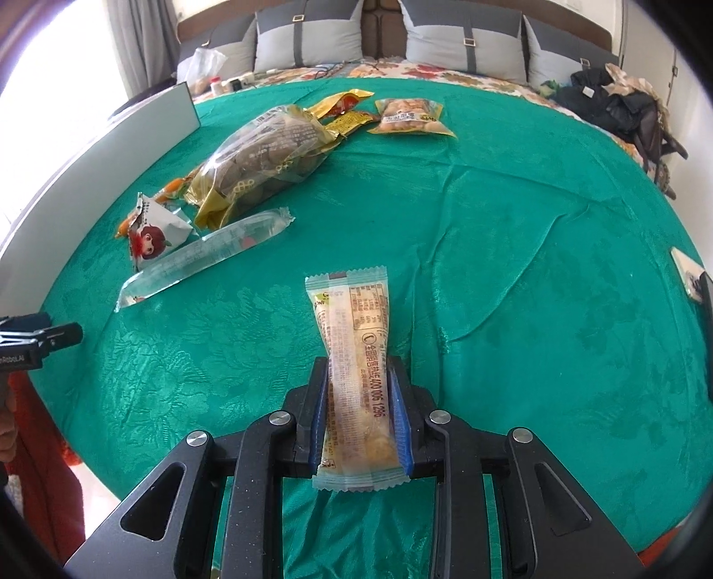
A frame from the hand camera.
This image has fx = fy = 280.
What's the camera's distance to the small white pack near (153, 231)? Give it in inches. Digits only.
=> 5.6
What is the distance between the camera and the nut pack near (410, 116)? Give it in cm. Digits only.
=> 24.3
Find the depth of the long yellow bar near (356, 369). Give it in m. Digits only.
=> 0.106
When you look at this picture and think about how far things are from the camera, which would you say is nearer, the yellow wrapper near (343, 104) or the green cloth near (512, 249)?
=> green cloth
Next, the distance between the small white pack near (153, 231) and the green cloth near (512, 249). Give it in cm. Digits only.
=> 24.1
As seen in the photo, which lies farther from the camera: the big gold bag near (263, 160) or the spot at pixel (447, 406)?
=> big gold bag near (263, 160)
